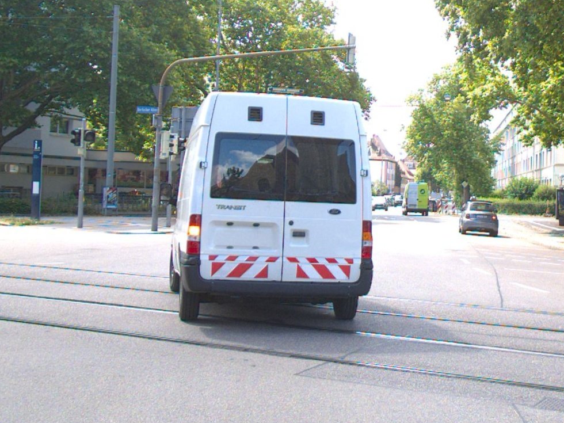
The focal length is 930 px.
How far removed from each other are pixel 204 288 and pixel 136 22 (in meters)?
46.8

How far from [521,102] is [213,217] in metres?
46.9

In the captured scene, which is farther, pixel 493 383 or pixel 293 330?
pixel 293 330

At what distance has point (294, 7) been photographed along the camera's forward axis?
7424 centimetres

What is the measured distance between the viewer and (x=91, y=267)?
16413 millimetres

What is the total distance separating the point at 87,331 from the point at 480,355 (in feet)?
12.5

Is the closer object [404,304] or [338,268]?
[338,268]

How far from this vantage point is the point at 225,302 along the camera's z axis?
369 inches

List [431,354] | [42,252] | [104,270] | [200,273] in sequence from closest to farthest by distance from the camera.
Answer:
1. [431,354]
2. [200,273]
3. [104,270]
4. [42,252]

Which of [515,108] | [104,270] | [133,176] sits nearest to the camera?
[104,270]

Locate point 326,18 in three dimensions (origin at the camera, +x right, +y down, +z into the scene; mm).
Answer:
(3525, -14755, 74053)

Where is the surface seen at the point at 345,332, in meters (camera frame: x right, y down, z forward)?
(0.65, 1.17, 9.46)

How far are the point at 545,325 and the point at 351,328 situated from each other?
229cm

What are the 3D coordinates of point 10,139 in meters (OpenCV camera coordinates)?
(-17.59, -4.53, 63.22)

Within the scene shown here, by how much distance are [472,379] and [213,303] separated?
3446mm

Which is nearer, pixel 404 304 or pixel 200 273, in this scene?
pixel 200 273

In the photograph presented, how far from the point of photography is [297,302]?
32.6 feet

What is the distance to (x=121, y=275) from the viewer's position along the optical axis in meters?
14.9

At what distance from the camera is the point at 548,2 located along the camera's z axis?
32680 mm

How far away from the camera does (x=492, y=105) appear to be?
5426 cm

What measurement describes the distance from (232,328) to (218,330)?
24cm

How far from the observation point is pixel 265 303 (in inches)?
387

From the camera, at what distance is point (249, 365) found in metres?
7.74
